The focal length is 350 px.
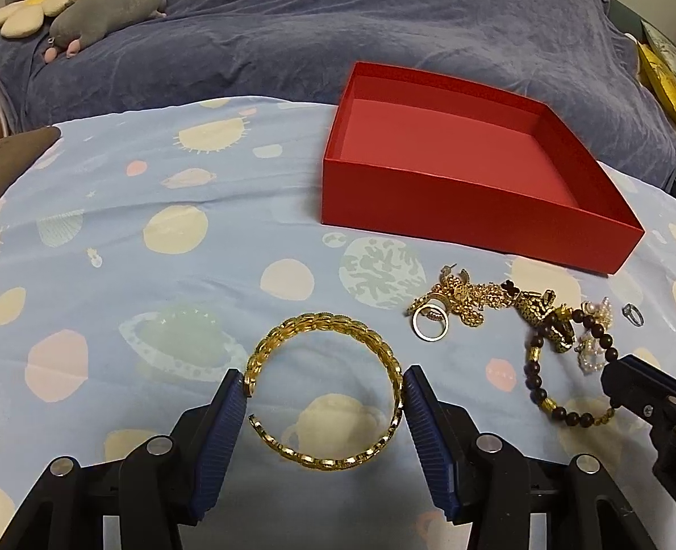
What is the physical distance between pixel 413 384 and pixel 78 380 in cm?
16.0

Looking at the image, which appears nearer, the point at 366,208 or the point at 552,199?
the point at 366,208

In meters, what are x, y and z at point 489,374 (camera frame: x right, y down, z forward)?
(0.079, 0.051, 0.165)

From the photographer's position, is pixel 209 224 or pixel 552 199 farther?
pixel 552 199

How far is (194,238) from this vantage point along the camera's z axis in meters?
0.208

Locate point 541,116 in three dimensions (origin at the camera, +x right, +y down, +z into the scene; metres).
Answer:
(0.245, -0.192, 0.341)

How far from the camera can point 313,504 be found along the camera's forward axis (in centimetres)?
11.9

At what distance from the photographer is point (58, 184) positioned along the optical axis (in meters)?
0.241

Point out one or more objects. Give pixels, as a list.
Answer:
- gold chain bracelet (325, 323)
- dark bead bracelet (532, 380)

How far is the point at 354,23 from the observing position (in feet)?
2.397

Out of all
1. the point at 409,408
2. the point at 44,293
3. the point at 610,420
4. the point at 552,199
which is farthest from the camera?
the point at 552,199

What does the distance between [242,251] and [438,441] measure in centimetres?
16.0

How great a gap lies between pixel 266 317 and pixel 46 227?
0.199 meters

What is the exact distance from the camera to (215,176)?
253 millimetres

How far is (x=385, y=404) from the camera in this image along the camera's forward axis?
0.498ft

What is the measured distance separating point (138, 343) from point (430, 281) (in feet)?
0.542

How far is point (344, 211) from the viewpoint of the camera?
0.215 metres

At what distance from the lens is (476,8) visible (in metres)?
0.847
